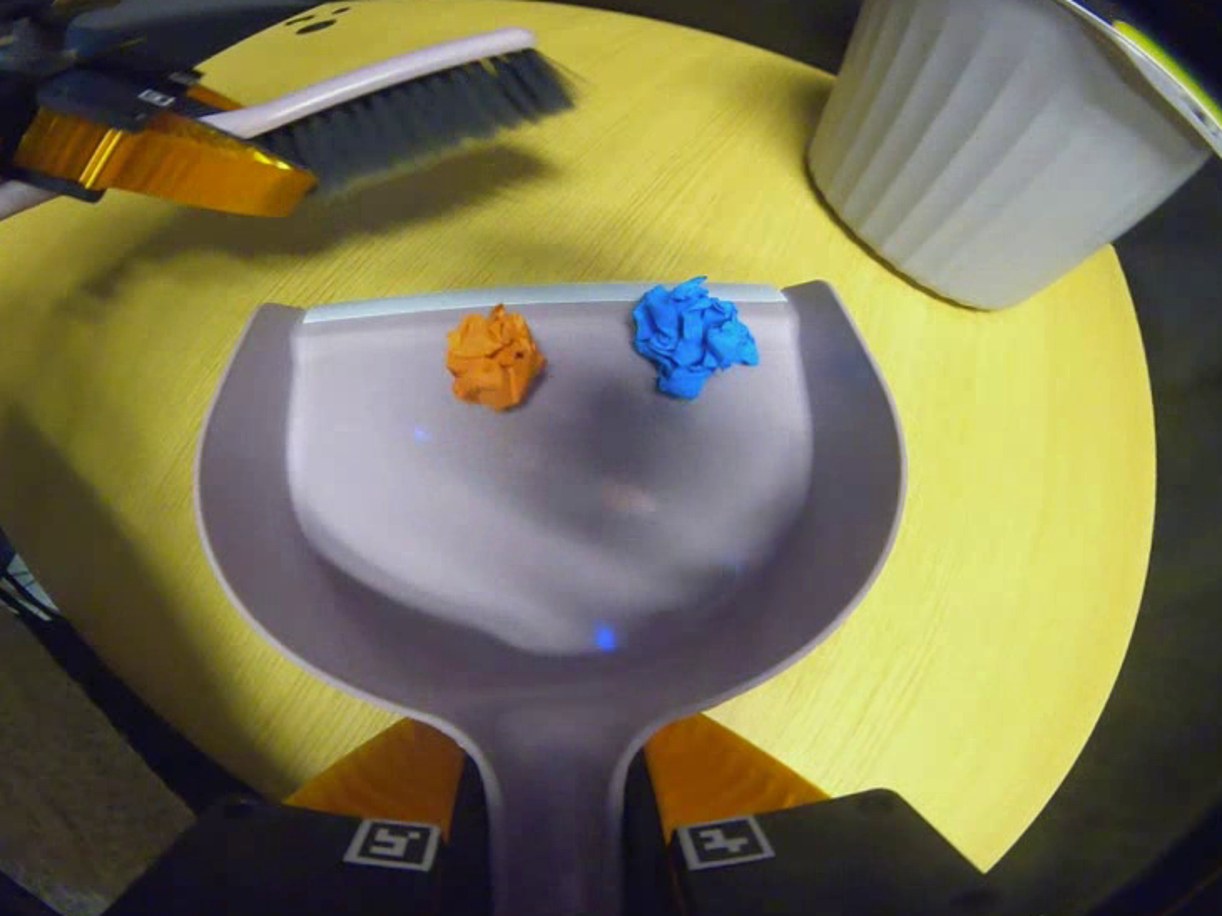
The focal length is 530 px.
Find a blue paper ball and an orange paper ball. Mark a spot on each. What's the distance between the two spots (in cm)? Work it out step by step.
Blue paper ball: pixel (692, 336), depth ≈ 16.9 cm
Orange paper ball: pixel (492, 358), depth ≈ 17.1 cm
Gap across the image ≈ 6.7 cm
Depth gap = 17.1 − 16.9 = 0.2 cm
Straight-line distance = √(gap across the image² + depth gap²) = √(6.7² + 0.2²) = 6.7 cm
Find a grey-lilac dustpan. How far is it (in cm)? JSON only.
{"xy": [549, 512], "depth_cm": 16.5}
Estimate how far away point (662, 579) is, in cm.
15.6
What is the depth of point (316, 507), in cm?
16.4
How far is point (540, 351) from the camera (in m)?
0.18
